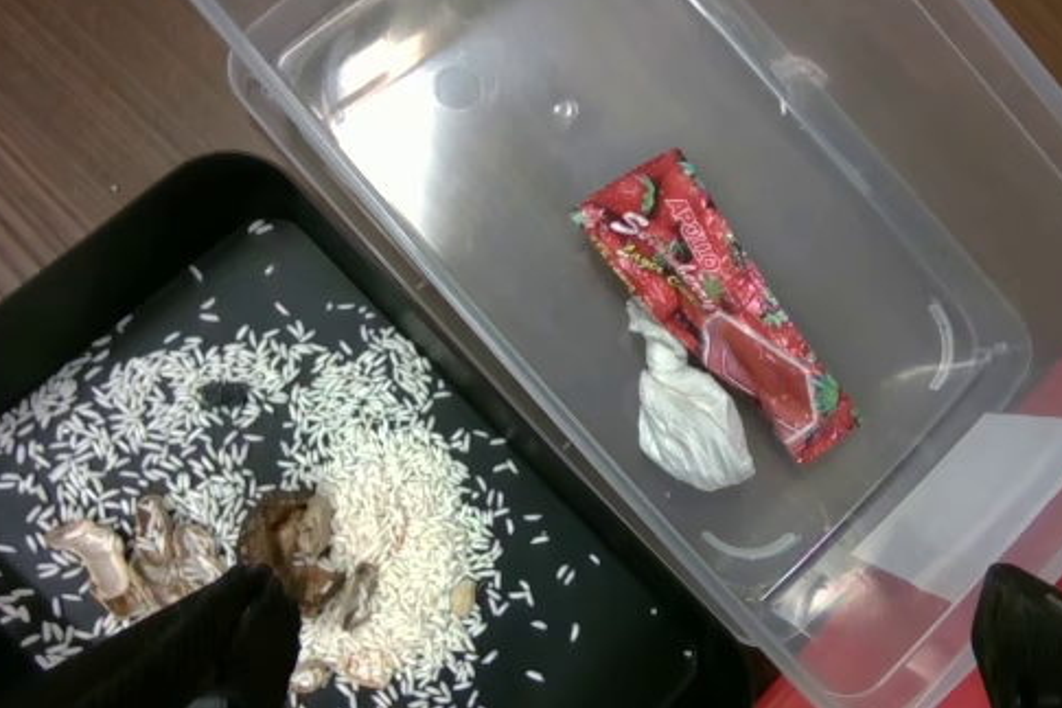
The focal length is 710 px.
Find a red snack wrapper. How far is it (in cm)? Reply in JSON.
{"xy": [651, 220], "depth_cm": 28.0}
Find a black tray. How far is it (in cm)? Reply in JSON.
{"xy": [675, 680], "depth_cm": 27.8}
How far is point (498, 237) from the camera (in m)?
0.287
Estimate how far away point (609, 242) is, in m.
0.273
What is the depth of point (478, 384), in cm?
27.4
